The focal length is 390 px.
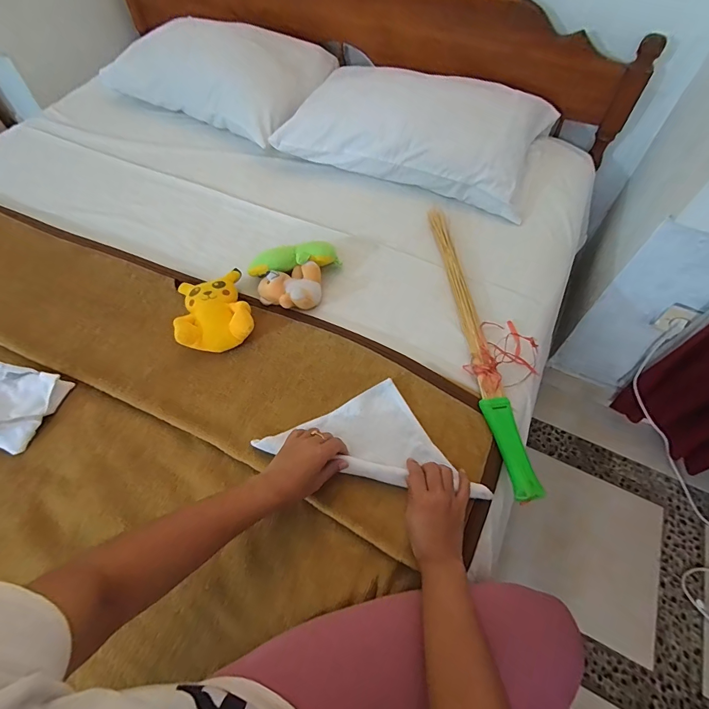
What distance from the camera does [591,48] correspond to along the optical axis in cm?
101.5

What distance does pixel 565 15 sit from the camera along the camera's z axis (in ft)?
3.240

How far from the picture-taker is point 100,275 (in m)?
0.816

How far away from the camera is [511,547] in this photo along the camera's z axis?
3.469 feet

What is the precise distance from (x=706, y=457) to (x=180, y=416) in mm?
1327

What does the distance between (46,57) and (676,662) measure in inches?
98.71

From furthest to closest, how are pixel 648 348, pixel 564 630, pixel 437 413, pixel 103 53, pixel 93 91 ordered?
pixel 103 53 > pixel 93 91 > pixel 648 348 > pixel 437 413 > pixel 564 630

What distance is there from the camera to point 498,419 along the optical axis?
615 mm

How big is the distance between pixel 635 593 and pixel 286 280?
3.698 ft

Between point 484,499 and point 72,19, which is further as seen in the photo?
point 72,19

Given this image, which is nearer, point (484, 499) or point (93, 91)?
point (484, 499)

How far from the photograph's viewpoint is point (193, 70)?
3.722 ft

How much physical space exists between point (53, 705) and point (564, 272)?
3.135 feet

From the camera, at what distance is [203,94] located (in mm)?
1133

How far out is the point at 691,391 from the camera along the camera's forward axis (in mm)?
992

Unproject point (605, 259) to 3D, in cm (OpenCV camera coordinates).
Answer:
(70.4, -26.5, 109.4)

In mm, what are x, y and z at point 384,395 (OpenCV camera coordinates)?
(48, 67, 634)

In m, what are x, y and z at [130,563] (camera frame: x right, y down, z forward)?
(-0.208, 0.194, 0.361)

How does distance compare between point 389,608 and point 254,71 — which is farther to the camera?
point 254,71

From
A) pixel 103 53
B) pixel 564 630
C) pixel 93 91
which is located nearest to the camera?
pixel 564 630

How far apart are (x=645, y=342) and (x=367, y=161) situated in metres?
0.874

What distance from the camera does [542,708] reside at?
44.9cm

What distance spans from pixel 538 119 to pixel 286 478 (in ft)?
3.686
